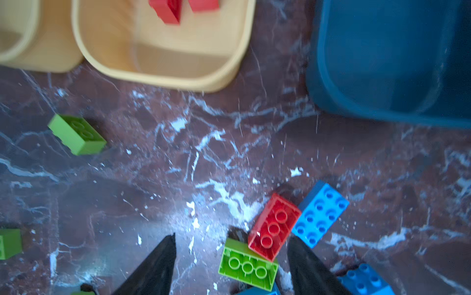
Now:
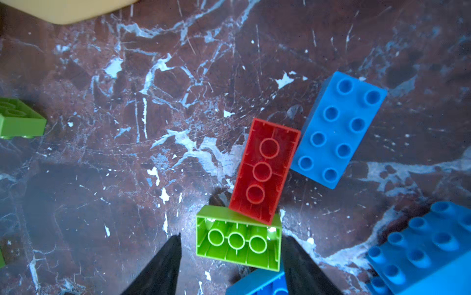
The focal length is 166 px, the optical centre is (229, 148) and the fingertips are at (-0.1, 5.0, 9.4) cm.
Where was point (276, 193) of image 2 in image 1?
[279, 244]
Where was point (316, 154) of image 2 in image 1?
[307, 227]
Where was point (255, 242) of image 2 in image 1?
[259, 271]
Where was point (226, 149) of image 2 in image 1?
[249, 203]
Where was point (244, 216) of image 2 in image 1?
[257, 253]
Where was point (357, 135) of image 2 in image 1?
[330, 222]
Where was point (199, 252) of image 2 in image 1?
[220, 271]
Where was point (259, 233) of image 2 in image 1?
[263, 265]
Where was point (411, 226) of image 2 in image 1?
[347, 275]
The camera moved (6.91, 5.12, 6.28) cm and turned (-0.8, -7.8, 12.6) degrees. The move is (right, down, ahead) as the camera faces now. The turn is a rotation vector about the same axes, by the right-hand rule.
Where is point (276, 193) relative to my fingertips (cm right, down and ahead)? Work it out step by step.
Match in image 1: (279, 244)
Lens distortion: small
Without the rotation = (279, 244) rotated by (0.8, 7.8, -12.6) degrees = (325, 230)
Shift in x = 325 - 276 = 49 px
Pixels from centre = 325 - 229 = 96 px
Depth = (focal length × move right - pixels from centre × move ahead) / shift = (166 × 6.91 - 96 × 6.28) / 49 = (1147.06 - 602.88) / 49 = 544.18 / 49 = 11.1 cm
Right of the camera ≈ 3.2 cm
Down from the camera ≈ 2.8 cm
Offset = (right, down, depth) - fingertips = (3.2, 2.8, 11.1) - (-0.1, 5.0, 9.4) = (3.3, -2.2, 1.7) cm
If I closed now, would that point be between the fingertips? no
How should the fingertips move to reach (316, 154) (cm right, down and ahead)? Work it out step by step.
Match in image 1: (307, 227)
Lens distortion: small, but non-square pixels can throw off triangulation
Estimated depth ≈ 10.8 cm
Right of the camera = (x - centre x) × depth / focal length = (316 - 229) × 10.8 / 166 = 5.7 cm
Down from the camera = (y - centre y) × depth / focal length = (154 - 148) × 10.8 / 166 = 0.4 cm
Offset = (right, down, depth) - fingertips = (5.7, 0.4, 10.8) - (-0.1, 5.0, 9.4) = (5.8, -4.6, 1.4) cm
If I closed now, would that point be between the fingertips? no
